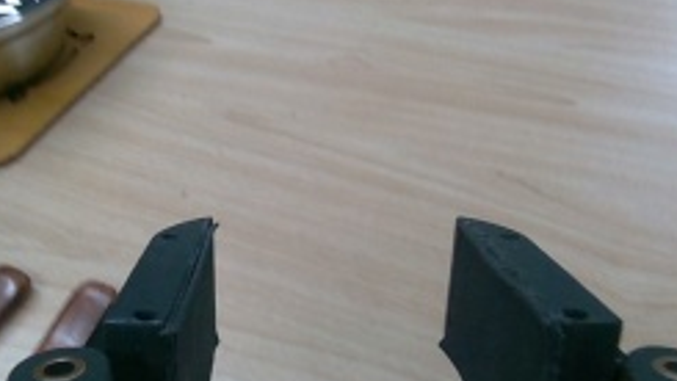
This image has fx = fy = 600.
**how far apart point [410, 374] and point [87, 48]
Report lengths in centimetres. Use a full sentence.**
From point [410, 374] to point [87, 48] it is 22.7 cm.

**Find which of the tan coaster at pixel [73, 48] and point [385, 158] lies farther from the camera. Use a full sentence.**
Of the tan coaster at pixel [73, 48] and point [385, 158], the one with the larger depth is the tan coaster at pixel [73, 48].

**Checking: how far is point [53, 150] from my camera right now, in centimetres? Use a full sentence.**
The camera sees point [53, 150] at a depth of 24.7 cm.

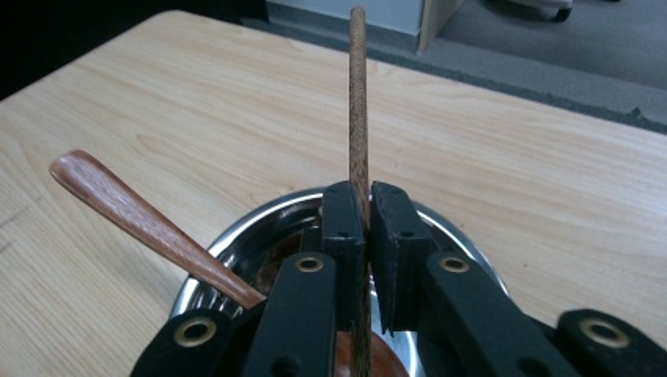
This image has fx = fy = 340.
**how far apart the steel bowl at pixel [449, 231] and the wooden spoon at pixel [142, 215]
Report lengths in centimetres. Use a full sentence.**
From the steel bowl at pixel [449, 231] to the wooden spoon at pixel [142, 215] it is 13.1 cm.

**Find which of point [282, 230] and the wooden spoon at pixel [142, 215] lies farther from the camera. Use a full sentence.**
Of point [282, 230] and the wooden spoon at pixel [142, 215], the one with the larger depth is point [282, 230].

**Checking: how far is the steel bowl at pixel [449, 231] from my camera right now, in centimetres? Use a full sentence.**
The camera sees the steel bowl at pixel [449, 231] at a depth of 14.8 cm.

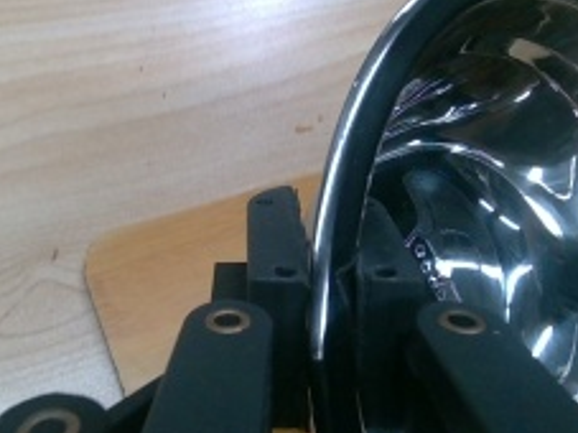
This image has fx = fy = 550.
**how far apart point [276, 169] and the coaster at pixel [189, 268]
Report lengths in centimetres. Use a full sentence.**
From point [276, 169] to the coaster at pixel [189, 268] it is 5.3 cm.

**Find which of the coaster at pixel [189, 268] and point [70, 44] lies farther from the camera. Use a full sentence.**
Of the coaster at pixel [189, 268] and point [70, 44], the one with the larger depth is point [70, 44].

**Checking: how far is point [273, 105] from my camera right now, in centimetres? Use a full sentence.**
The camera sees point [273, 105] at a depth of 22.0 cm.

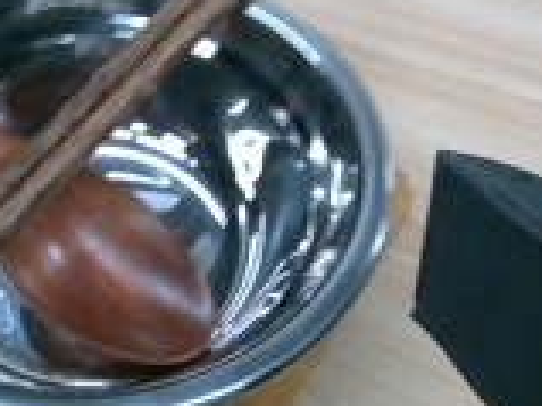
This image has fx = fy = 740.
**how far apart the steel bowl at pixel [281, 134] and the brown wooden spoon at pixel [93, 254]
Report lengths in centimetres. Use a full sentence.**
From the steel bowl at pixel [281, 134] to the brown wooden spoon at pixel [93, 254] it is 5.7 cm.

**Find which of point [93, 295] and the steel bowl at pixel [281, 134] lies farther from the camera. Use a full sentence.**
Of point [93, 295] and the steel bowl at pixel [281, 134], the one with the larger depth is the steel bowl at pixel [281, 134].

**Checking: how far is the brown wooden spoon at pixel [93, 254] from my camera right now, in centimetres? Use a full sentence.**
The camera sees the brown wooden spoon at pixel [93, 254] at a depth of 16.9 cm.

